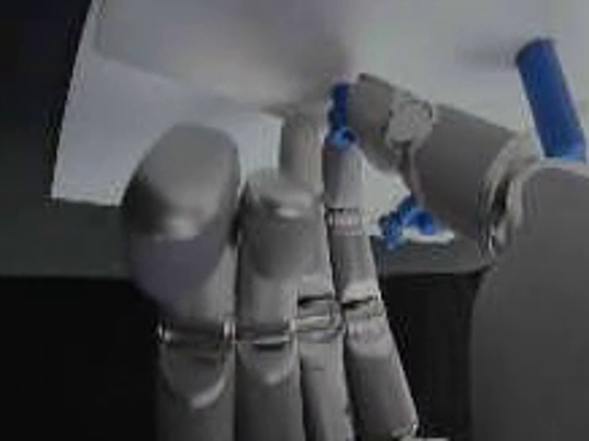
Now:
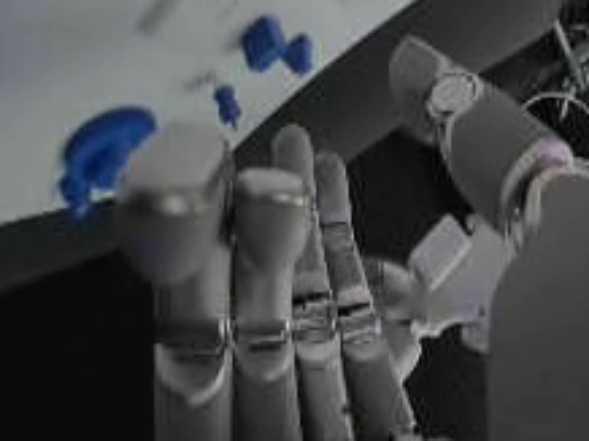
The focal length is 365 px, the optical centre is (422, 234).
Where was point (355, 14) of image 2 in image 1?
out of view
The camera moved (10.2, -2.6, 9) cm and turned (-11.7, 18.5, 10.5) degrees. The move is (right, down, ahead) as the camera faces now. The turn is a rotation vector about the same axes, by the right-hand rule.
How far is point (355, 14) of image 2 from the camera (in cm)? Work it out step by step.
Match in image 1: out of view, so can't triangulate
Estimated depth ~ 24.4 cm
